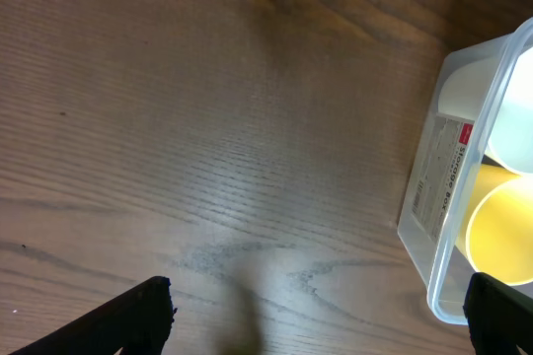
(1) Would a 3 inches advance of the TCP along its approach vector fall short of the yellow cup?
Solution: yes
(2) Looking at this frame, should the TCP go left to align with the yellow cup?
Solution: no
